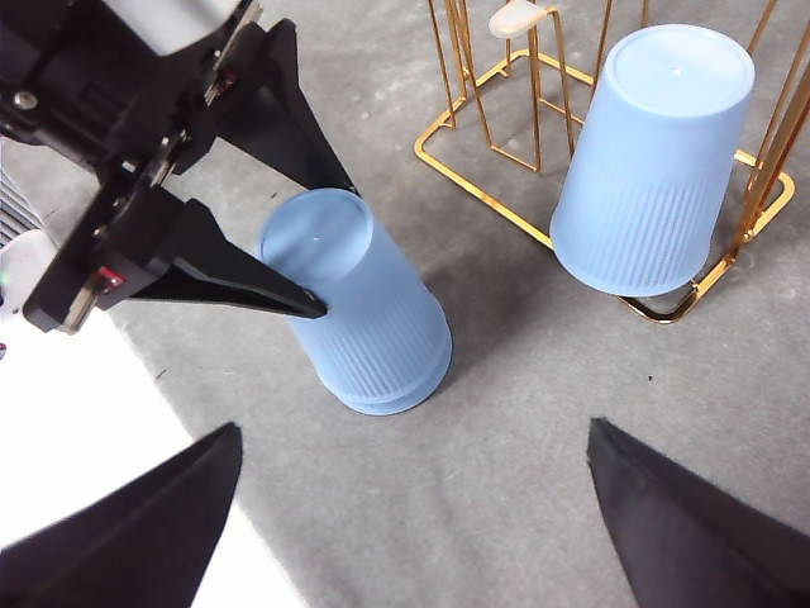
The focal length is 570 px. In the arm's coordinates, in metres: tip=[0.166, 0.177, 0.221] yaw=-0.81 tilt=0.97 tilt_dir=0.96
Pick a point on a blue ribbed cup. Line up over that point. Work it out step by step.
Blue ribbed cup: at (381, 347)
Where the gripper would land: (522, 572)
Gap right in the picture ≈ -0.052 m
Gap up in the picture ≈ 0.092 m
Picture right, in the arm's axes = (cos(yaw), sin(yaw)) = (cos(-0.81), sin(-0.81)) = (0.689, -0.724)
Picture up, in the arm's axes = (-sin(yaw), cos(yaw)) = (0.724, 0.689)
Move = gap right × picture right + gap up × picture up = -0.052 × (0.689, -0.724) + 0.092 × (0.724, 0.689) = (0.031, 0.101) m
Target = tip + move = (0.166, 0.177) + (0.031, 0.101) = (0.197, 0.278) m
Distance to move = √(0.031² + 0.101²) = 0.106 m
Lined up already (within 0.02 m)? 0.106 ≥ 0.02, so no
